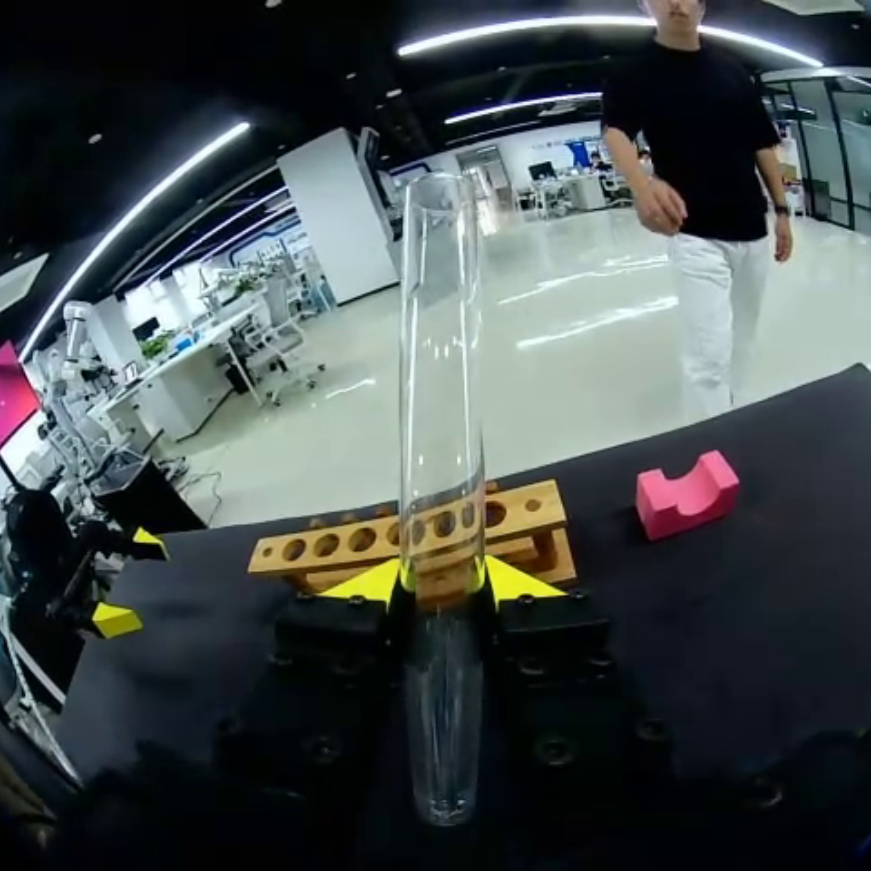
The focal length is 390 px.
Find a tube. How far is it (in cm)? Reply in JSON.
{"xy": [443, 461], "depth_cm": 9.0}
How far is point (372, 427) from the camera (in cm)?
215.1
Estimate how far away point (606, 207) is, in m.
5.247
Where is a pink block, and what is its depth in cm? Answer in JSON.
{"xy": [672, 507], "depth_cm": 24.3}
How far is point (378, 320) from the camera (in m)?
3.828
